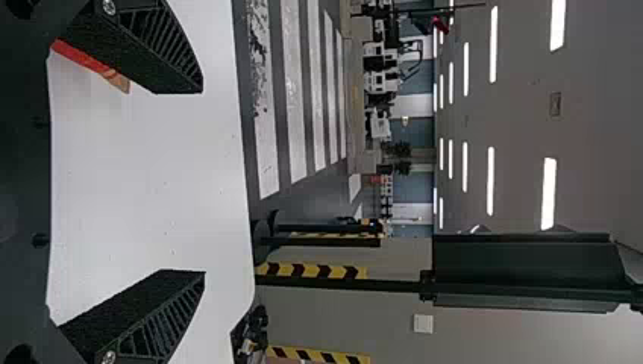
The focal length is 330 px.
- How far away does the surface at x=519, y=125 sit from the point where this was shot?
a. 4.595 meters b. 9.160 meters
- a
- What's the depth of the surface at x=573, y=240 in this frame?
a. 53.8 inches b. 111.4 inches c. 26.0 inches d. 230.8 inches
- a
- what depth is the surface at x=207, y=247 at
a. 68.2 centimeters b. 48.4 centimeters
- b
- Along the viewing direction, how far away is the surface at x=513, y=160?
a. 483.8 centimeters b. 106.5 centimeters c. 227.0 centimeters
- a
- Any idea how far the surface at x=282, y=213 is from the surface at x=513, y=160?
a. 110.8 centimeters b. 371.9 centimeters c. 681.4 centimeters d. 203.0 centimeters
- b
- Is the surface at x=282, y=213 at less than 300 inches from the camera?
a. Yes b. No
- a
